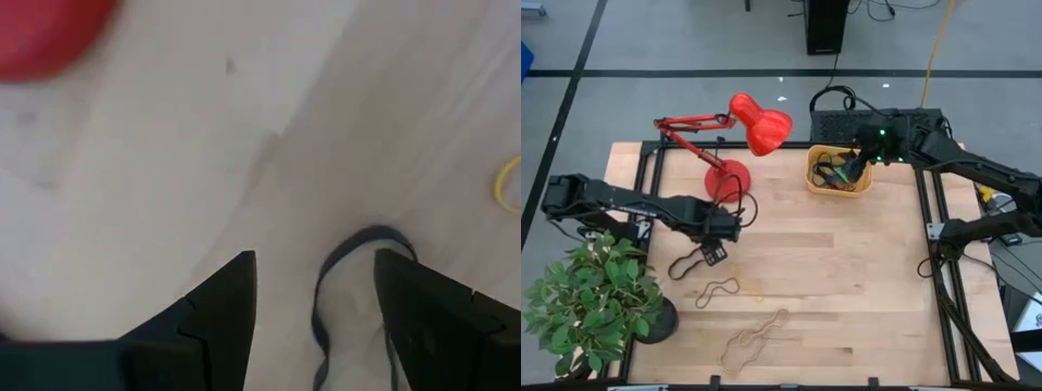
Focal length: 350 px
Prompt: Compared with point column 390, row 296, is point column 17, row 231 farther from the camera?
Response: yes

Prompt: Where along the depth axis is point column 322, row 21, counting from the camera (inches)?
Response: 5.7 inches

Prompt: depth from camera for point column 469, row 310
[inches]
Response: 2.5 inches

Prompt: Please report the distance between the lens and point column 517, row 156. [inches]
Response: 5.5 inches

Prompt: Point column 456, row 111 — depth (inches)?
Response: 5.6 inches

Prompt: Quick one: depth of point column 293, row 27 (inches)?
Response: 5.9 inches

